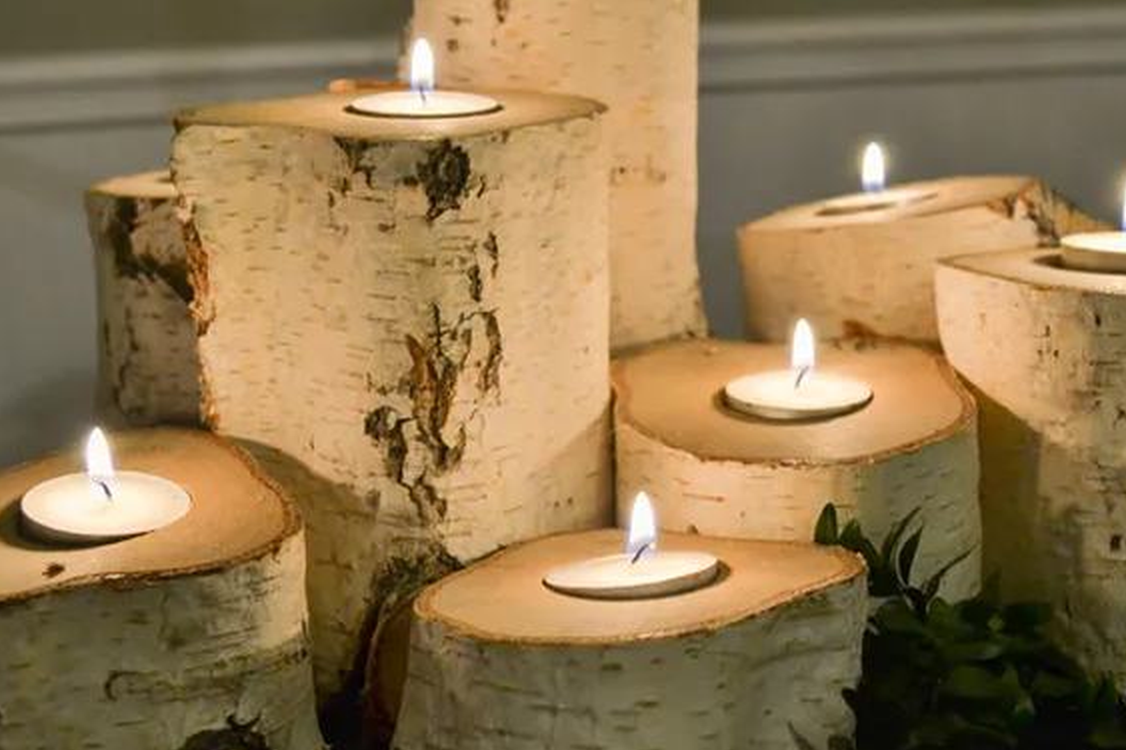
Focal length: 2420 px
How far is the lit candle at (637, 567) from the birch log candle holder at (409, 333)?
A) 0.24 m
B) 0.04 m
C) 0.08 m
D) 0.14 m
C

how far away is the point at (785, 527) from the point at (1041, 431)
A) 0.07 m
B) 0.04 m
A

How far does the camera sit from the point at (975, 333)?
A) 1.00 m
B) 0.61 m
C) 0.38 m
B

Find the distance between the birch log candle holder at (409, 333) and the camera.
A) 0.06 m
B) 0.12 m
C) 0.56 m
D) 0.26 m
C

